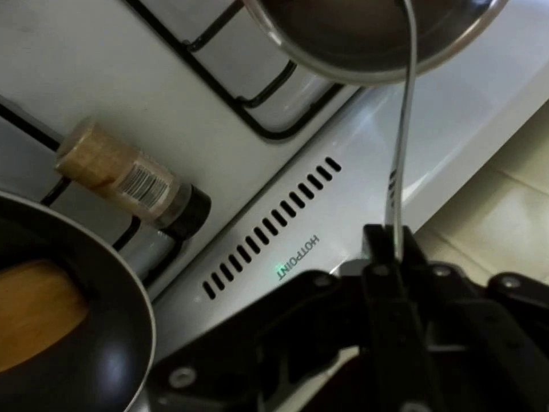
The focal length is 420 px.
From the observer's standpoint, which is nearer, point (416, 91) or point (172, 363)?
point (172, 363)

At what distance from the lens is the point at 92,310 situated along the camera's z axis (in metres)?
0.332

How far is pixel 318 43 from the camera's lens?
0.836ft

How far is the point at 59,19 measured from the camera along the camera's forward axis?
275 millimetres

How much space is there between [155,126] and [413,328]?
0.909 feet

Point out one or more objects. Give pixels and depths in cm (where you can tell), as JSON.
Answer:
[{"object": "silver spoon", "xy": [405, 114]}, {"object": "silver bowl", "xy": [351, 76], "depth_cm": 24.7}, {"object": "spice jar", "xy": [128, 178], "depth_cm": 28.9}]

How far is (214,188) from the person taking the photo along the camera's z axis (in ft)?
1.204

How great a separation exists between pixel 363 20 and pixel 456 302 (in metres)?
0.229

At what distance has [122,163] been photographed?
28.6cm

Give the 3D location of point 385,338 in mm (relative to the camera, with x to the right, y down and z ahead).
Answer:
(24, 28, 88)

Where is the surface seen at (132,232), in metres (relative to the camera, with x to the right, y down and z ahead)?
(-0.112, 0.021, 0.346)

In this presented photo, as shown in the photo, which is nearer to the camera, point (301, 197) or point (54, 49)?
point (54, 49)

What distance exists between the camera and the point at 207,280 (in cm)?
37.0

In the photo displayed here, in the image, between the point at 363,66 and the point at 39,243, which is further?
the point at 39,243

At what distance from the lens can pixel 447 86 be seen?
339 millimetres

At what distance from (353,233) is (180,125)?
158 mm

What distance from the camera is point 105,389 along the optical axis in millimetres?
349

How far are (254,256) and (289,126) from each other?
0.385ft
